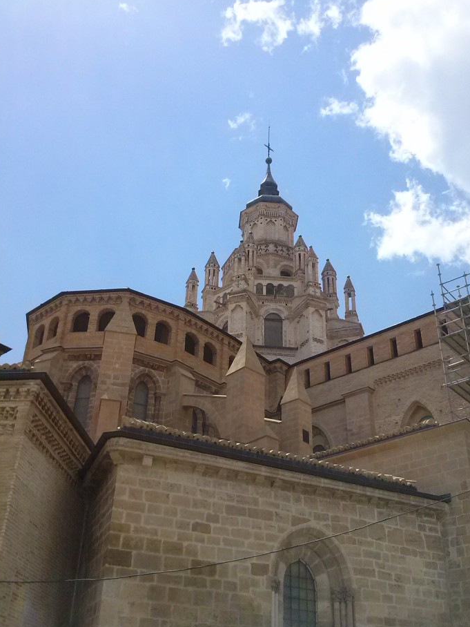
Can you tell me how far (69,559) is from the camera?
13.6 m

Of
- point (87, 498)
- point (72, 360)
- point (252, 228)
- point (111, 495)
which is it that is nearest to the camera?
point (111, 495)

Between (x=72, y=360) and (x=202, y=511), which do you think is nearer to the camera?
(x=202, y=511)

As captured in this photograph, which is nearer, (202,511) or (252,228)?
(202,511)

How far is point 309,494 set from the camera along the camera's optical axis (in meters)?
13.8

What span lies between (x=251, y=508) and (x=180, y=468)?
1.69m

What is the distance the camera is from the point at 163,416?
76.9 feet

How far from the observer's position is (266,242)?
2309 inches

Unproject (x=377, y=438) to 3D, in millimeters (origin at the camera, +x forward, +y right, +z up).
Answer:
(18402, 3977, -3485)

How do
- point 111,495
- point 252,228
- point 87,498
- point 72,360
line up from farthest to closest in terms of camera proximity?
point 252,228 > point 72,360 > point 87,498 > point 111,495

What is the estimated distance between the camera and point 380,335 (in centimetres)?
2786

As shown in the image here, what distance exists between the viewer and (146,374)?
79.0 ft

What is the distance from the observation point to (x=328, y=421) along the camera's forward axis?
27.8 m

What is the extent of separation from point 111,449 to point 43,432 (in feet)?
5.51

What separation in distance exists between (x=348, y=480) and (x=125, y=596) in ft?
17.8

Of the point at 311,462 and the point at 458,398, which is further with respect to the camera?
the point at 458,398

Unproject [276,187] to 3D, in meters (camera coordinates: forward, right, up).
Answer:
(68.50, 4.28, 12.99)

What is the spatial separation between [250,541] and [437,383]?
14.5 metres

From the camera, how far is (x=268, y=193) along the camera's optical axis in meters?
67.5

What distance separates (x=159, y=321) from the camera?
82.6ft

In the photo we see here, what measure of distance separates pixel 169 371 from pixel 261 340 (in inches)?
989

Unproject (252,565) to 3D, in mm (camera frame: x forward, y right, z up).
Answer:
(12484, 328, -4778)

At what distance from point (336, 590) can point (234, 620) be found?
2.62 m
